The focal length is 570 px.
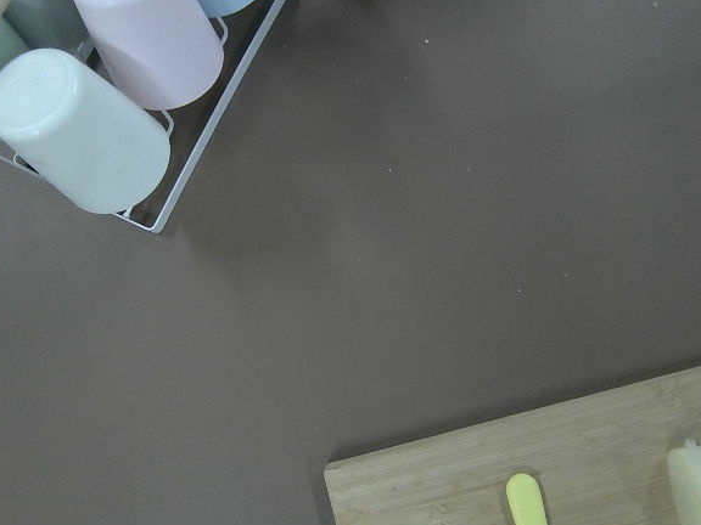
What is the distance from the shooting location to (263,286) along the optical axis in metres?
0.435

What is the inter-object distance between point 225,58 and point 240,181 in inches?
4.01

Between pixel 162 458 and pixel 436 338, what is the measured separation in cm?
22.3

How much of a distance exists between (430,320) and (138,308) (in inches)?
8.85

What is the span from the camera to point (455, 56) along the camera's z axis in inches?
17.74

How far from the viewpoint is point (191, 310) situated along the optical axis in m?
0.435

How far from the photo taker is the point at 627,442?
38.9 centimetres

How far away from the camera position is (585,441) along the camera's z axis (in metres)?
0.391

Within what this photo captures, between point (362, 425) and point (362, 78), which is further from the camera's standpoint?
point (362, 78)

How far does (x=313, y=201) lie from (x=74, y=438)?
25.6cm

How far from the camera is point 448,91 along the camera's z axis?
1.467 feet

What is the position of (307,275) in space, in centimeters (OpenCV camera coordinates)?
(-3.3, 1.0, 43.4)

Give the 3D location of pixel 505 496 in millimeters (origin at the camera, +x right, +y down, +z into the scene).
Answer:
(105, 159, 388)

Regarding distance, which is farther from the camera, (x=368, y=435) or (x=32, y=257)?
(x=32, y=257)

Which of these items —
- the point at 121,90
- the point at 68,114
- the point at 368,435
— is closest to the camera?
the point at 68,114

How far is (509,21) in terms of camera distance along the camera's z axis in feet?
1.482

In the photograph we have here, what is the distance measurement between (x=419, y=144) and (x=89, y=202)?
24.2 centimetres

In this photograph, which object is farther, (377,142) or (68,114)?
(377,142)

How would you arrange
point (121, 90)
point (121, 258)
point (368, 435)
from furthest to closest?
1. point (121, 258)
2. point (368, 435)
3. point (121, 90)

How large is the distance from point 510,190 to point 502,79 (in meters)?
0.090

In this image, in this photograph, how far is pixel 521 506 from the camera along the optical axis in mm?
379

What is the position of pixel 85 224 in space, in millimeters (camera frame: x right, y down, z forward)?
(-212, -31, 449)

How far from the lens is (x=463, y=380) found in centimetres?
41.8
